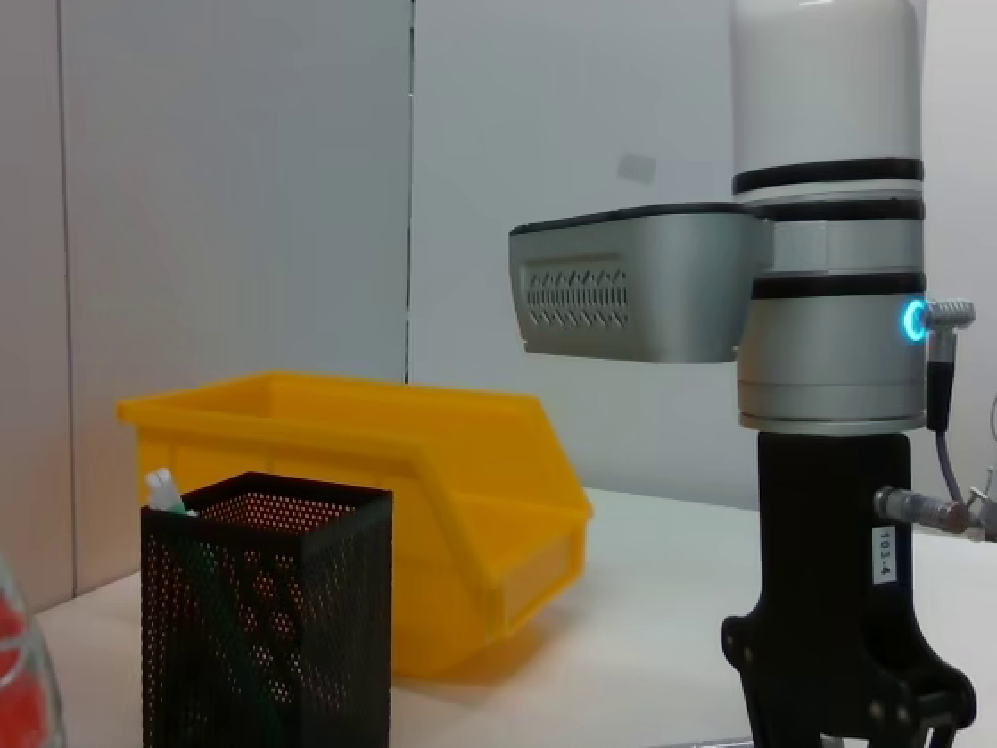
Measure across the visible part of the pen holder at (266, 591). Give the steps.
Actual span: about 9.5 cm
Edge pixels: (143, 631), (389, 631)
Span in pixels = 389 - 143 = 246 px
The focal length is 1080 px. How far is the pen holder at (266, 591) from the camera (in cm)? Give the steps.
Depth = focal length * actual span / span in pixels = 1080 * 9.5 / 246 = 41.7 cm
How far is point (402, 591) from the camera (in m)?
0.506
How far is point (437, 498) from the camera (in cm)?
48.4
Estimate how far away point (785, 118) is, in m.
0.341
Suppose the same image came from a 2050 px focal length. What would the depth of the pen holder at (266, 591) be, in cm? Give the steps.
Depth = focal length * actual span / span in pixels = 2050 * 9.5 / 246 = 79.2 cm
